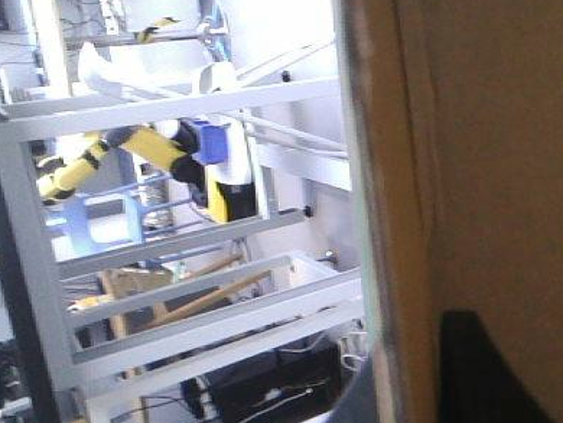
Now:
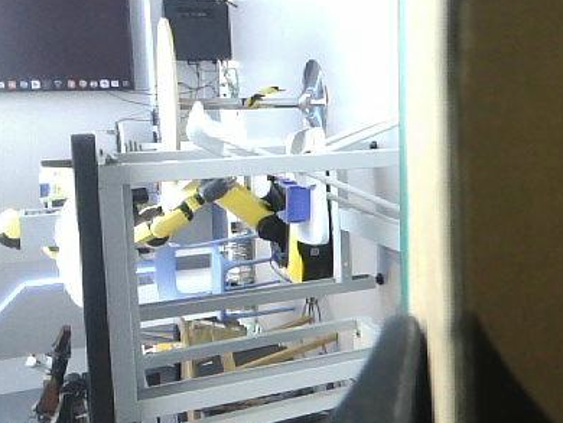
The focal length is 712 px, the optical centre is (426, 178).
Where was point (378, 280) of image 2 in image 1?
[307, 213]
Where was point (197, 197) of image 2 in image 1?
[100, 144]
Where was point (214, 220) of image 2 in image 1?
[120, 164]
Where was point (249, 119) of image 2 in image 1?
[145, 55]
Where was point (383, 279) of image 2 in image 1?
[311, 211]
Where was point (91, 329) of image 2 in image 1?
[10, 296]
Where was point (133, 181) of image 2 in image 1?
[29, 136]
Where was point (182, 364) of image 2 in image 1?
[112, 318]
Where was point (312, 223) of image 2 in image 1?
[231, 162]
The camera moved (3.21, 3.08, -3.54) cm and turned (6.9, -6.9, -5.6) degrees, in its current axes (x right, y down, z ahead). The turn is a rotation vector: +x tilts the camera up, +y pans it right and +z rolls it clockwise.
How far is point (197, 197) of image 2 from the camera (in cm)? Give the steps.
Match in image 1: (100, 144)
Lens distortion: small
With the camera's turn undone = (100, 144) rotated by (-6.9, 6.9, 5.6) degrees = (199, 203)
Disparity in y = 203 - 197 = 6 px, too small to triangulate
Estimated depth ≈ 365.0 cm
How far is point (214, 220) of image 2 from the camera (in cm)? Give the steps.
Match in image 1: (120, 164)
Lens distortion: small
With the camera's turn undone = (120, 164) rotated by (-6.9, 6.9, 5.6) degrees = (215, 224)
Disparity in y = 224 - 220 = 4 px, too small to triangulate
Estimated depth ≈ 510.1 cm
